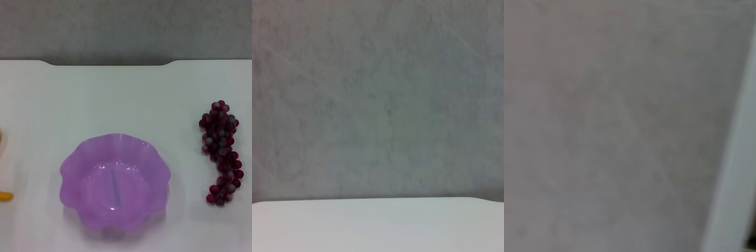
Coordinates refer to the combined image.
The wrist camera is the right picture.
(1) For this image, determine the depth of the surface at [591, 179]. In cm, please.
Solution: 48.3 cm
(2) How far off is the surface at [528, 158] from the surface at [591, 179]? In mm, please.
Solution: 90 mm
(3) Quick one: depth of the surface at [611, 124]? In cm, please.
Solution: 47.0 cm
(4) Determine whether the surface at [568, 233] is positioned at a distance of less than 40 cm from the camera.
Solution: nope
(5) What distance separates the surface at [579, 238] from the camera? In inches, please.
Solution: 19.8 in
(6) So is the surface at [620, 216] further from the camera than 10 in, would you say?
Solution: yep
